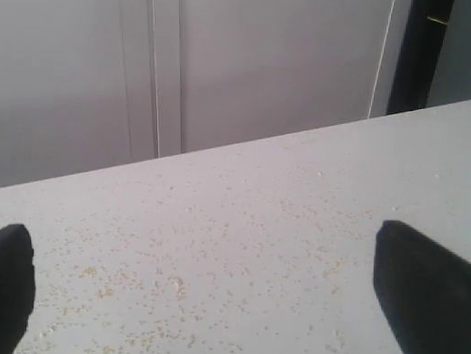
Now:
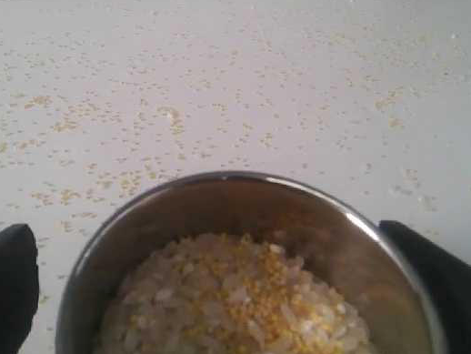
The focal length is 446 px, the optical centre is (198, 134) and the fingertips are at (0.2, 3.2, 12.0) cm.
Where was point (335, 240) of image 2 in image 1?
out of view
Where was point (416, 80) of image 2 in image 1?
[358, 251]
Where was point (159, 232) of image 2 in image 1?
out of view
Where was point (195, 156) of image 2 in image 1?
[191, 319]
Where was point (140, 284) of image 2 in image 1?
out of view
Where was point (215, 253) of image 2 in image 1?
out of view
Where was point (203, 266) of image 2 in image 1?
out of view
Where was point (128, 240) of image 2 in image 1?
out of view
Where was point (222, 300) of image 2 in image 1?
out of view
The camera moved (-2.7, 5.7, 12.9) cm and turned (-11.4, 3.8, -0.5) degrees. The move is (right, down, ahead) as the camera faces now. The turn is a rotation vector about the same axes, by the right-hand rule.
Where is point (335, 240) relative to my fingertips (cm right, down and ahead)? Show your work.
Match in image 1: out of view, so can't triangulate
Estimated depth ~ 10.2 cm
Right of the camera = (x - centre x) * depth / focal length = (335 - 198) * 10.2 / 446 = 3.1 cm
Down from the camera = (y - centre y) * depth / focal length = (240 - 134) * 10.2 / 446 = 2.4 cm
Offset = (right, down, depth) - fingertips = (3.1, 2.4, 10.2) - (0.2, 3.2, 12.0) = (2.9, -0.8, -1.8) cm
Between the fingers? maybe
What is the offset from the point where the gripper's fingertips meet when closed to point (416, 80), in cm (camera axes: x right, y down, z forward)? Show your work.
Match in image 1: (358, 251)
Lens distortion: small
Without the rotation = (358, 251) rotated by (11.4, -3.8, 0.5) degrees = (320, 159)
Parallax in x = 320 - 416 = -96 px
Pixels from centre = 320 - 198 = 122 px
Depth = (focal length * move right - pixels from centre * move ahead) / parallax = (446 * (-2.7) - 122 * 12.9) / (-96) = (-1204.2 - 1573.8) / (-96) = -2778 / (-96) = 28.9 cm
Right of the camera = (x - centre x) * depth / focal length = (416 - 198) * 28.9 / 446 = 14.1 cm
Down from the camera = (y - centre y) * depth / focal length = (80 - 134) * 28.9 / 446 = -3.5 cm
Offset = (right, down, depth) - fingertips = (14.1, -3.5, 28.9) - (0.2, 3.2, 12.0) = (13.9, -6.7, 16.9) cm
Between the fingers? no
